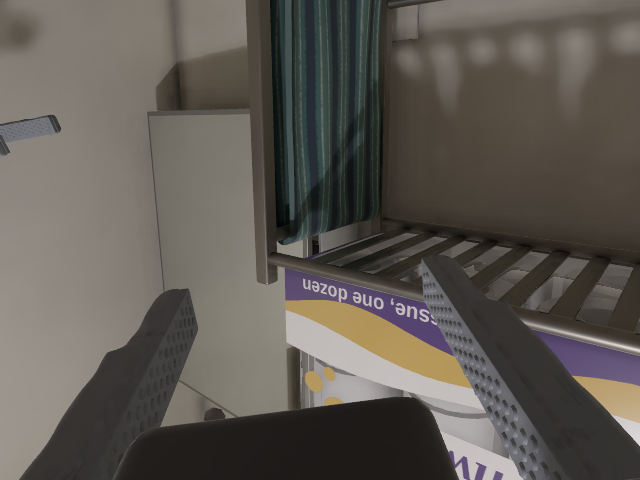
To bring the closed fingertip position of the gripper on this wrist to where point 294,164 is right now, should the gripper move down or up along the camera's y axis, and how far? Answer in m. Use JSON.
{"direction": "up", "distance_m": 0.099}

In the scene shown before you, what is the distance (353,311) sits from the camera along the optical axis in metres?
0.455

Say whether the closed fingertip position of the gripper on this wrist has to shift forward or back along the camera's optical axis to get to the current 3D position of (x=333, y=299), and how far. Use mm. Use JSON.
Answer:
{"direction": "forward", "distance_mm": 300}

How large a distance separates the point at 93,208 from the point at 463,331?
34.04 inches

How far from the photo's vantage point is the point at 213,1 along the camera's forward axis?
855 millimetres

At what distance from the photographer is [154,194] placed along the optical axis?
0.952m

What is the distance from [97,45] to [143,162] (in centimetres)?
21.6

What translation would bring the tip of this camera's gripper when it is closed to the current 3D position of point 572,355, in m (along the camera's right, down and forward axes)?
(0.185, 0.064, 0.171)

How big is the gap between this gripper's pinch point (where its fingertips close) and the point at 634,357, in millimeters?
265

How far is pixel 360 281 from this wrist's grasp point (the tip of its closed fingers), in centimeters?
26.3

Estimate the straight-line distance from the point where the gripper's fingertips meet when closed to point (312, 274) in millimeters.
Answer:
299

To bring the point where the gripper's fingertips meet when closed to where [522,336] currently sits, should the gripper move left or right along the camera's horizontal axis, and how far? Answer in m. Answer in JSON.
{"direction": "right", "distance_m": 0.052}

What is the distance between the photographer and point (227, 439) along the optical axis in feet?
0.149

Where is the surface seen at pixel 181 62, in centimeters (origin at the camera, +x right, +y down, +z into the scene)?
(-27.6, -35.4, 94.3)

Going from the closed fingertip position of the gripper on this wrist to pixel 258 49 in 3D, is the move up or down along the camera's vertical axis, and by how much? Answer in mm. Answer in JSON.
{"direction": "up", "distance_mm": 198}

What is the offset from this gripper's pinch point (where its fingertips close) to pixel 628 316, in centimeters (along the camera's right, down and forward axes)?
(23.8, 3.9, 19.2)

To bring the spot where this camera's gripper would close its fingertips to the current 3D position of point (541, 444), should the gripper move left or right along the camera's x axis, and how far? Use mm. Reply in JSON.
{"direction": "right", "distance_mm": 43}

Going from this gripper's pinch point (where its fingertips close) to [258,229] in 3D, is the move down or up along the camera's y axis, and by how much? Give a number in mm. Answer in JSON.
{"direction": "up", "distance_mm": 30}

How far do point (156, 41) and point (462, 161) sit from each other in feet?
2.090

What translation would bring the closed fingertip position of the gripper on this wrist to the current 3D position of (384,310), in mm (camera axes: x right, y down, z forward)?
(63, 45, 265)
